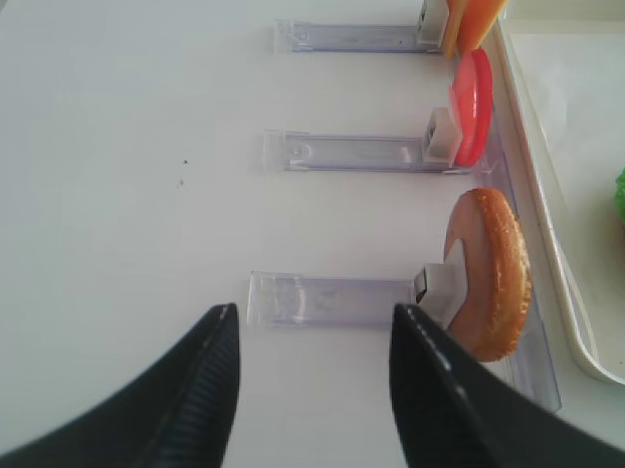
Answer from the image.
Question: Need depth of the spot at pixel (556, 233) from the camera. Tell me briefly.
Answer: I'd estimate 14.0 inches.

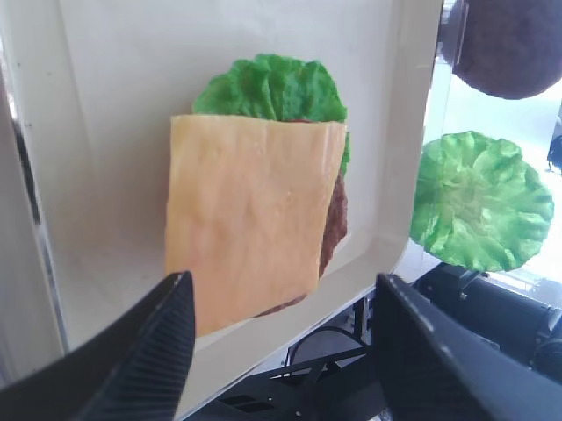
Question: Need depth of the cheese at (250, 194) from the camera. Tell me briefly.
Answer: I'd estimate 6.5 inches.

